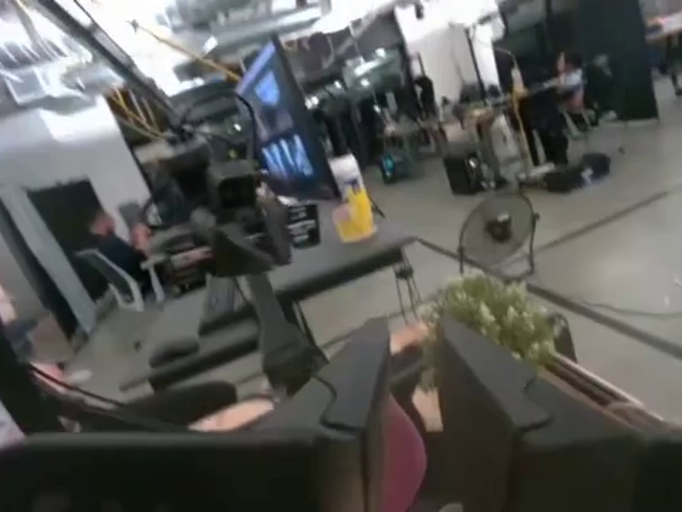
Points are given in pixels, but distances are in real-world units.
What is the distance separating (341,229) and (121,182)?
14.575 ft

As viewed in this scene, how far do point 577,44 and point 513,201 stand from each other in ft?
9.16

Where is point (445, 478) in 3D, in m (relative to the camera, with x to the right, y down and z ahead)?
(0.126, 0.267, 0.541)

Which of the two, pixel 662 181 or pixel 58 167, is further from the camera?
pixel 58 167

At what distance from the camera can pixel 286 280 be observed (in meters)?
1.13

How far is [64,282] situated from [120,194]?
1.04 m

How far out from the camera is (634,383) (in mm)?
1769

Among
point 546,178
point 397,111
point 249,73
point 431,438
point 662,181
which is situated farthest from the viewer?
point 397,111

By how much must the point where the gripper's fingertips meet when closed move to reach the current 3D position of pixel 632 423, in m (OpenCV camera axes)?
(0.327, 0.178, 0.408)

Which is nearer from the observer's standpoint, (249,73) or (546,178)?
(249,73)

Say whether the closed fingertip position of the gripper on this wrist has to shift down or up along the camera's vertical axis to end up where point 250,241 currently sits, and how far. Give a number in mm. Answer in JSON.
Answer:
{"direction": "up", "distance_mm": 36}

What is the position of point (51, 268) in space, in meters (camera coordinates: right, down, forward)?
(-2.805, 0.118, 4.634)

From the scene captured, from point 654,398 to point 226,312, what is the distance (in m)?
1.60

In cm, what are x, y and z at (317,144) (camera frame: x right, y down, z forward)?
(-5.2, -25.6, 106.3)

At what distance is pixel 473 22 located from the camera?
5287 millimetres

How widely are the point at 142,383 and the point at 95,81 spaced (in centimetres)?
468.0

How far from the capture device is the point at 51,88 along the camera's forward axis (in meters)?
4.66

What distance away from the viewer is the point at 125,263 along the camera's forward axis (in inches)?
154.70

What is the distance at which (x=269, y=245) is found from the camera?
514 millimetres

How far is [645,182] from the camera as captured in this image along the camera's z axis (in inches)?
147.03

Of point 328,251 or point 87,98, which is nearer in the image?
point 328,251

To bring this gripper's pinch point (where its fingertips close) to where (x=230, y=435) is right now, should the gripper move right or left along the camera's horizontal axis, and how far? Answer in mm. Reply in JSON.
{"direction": "left", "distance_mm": 26}

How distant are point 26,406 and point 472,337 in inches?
30.75

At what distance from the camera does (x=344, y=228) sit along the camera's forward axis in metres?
1.25

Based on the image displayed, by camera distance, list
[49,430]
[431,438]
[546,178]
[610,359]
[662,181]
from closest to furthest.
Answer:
1. [431,438]
2. [49,430]
3. [610,359]
4. [662,181]
5. [546,178]

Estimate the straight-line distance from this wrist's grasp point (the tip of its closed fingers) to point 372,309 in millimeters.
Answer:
3021

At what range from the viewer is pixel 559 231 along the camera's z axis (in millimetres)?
3455
